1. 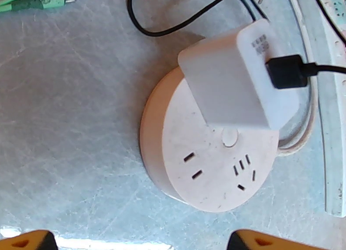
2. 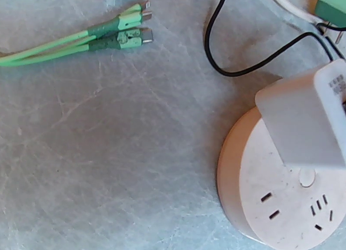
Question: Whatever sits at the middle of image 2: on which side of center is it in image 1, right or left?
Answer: left

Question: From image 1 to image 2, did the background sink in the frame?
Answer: yes

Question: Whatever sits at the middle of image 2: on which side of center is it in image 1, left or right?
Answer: left

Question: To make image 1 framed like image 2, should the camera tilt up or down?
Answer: up

